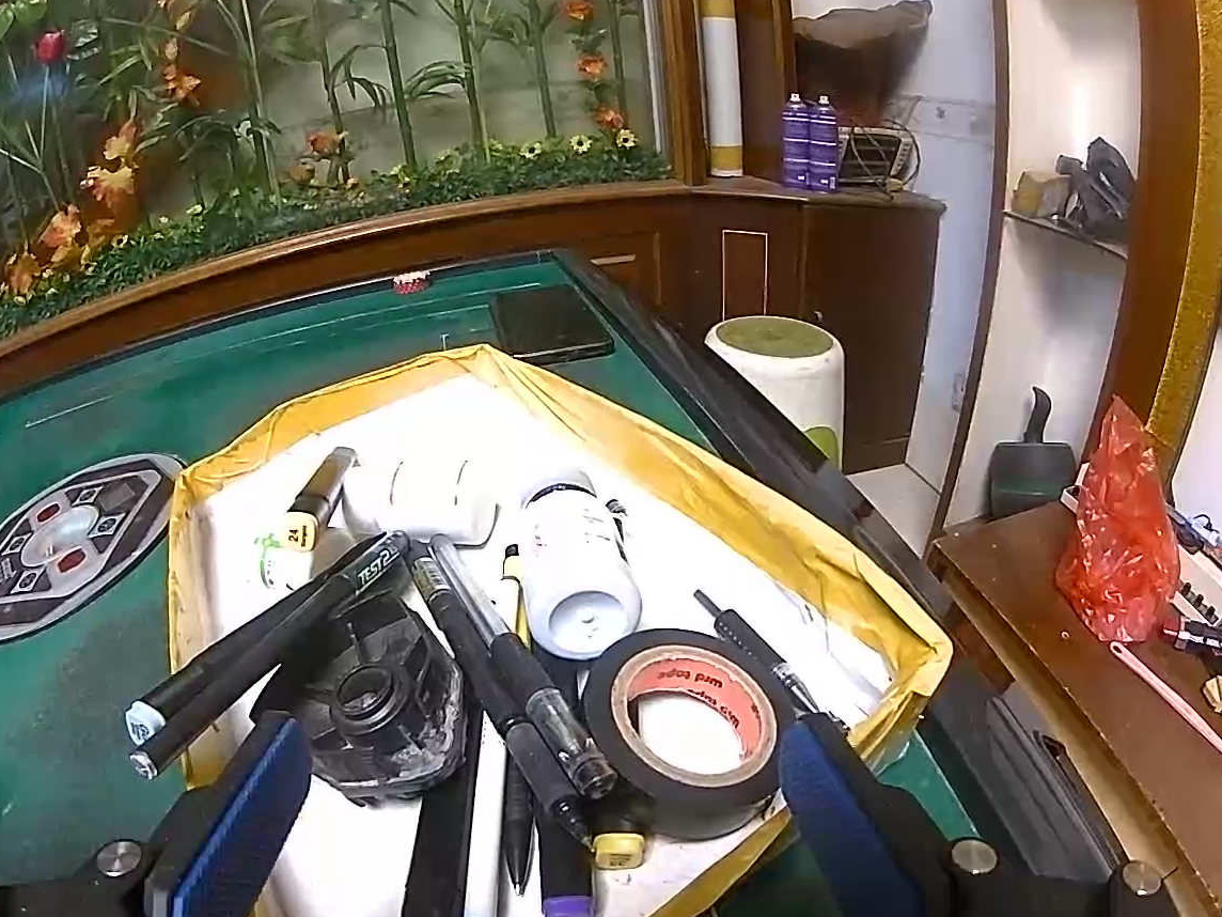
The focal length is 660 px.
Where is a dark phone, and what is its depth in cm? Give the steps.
Position in the image: (551, 325)
Edge pixels: (496, 333), (598, 317)
Apparent size = √((598 − 496)² + (333 − 317)²) = 103 px
Real size ≈ 7.9 cm
Distance = focal length × real size / apparent size = 660 × 7.9 / 103 = 50.6 cm
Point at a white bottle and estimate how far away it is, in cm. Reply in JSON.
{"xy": [578, 565], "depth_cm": 18.9}
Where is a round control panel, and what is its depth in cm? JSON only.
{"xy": [60, 549], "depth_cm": 32.0}
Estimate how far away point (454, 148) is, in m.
1.231
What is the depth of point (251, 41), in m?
0.965
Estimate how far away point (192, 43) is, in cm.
91.6
